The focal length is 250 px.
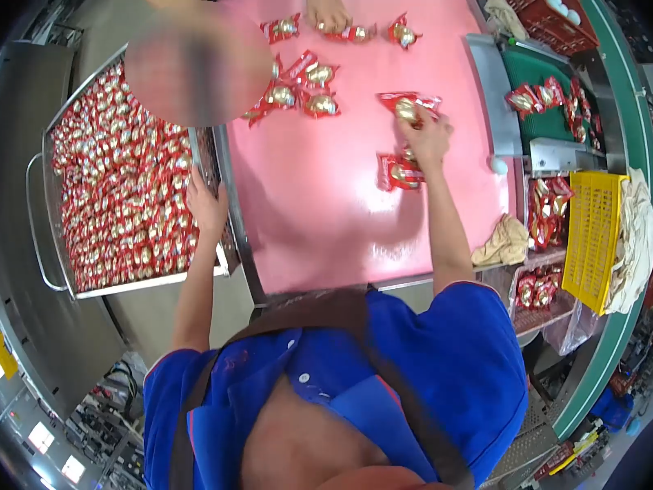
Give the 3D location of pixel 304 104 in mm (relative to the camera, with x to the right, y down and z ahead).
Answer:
(-51, -324, 514)

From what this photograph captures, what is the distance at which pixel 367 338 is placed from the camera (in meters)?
0.23

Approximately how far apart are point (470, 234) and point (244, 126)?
0.66 meters

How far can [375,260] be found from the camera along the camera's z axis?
2.067ft

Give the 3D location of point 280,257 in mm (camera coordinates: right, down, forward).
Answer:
(-120, 33, 643)

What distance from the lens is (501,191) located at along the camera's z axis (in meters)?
0.57

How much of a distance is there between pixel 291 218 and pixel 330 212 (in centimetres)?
9.5

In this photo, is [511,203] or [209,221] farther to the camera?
[511,203]

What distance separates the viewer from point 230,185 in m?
0.59

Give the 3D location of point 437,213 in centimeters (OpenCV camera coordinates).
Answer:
(20.8, -5.9, 43.7)

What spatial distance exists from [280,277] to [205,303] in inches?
10.17

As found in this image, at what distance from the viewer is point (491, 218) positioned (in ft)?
1.94

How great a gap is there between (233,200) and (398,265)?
46.1cm

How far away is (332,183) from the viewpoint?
1.914ft

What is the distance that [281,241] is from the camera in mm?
625

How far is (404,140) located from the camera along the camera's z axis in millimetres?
519

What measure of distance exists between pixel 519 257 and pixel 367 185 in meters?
0.51

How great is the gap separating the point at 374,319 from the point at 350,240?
356mm

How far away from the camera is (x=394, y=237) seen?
2.025 ft
